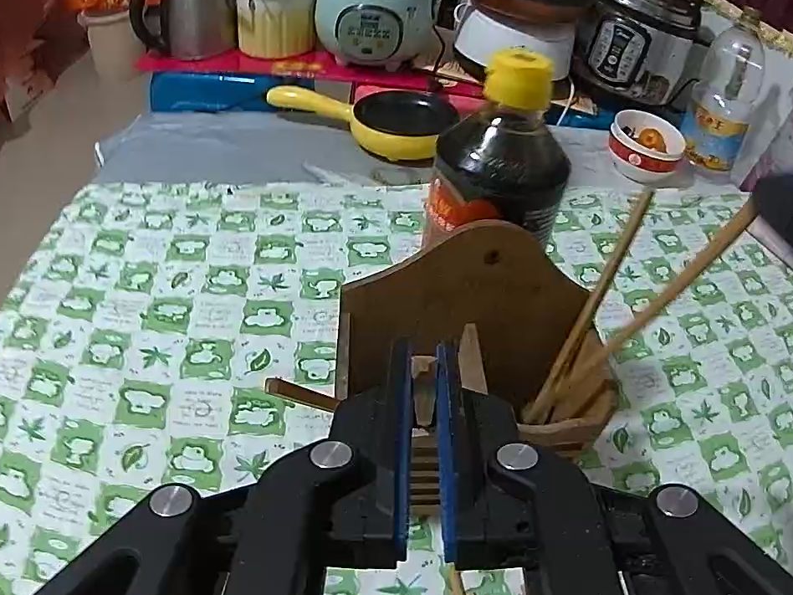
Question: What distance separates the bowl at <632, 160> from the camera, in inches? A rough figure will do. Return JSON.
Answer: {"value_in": 27}

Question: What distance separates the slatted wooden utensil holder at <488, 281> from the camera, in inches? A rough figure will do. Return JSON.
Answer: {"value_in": 10}

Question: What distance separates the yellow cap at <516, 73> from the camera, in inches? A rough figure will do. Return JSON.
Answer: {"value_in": 10}

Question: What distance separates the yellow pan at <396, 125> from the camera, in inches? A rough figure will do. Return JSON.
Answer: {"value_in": 27}

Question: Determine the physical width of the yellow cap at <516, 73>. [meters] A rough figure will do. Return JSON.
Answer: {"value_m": 0.03}

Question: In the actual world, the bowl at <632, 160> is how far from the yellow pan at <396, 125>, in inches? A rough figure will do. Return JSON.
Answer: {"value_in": 13}

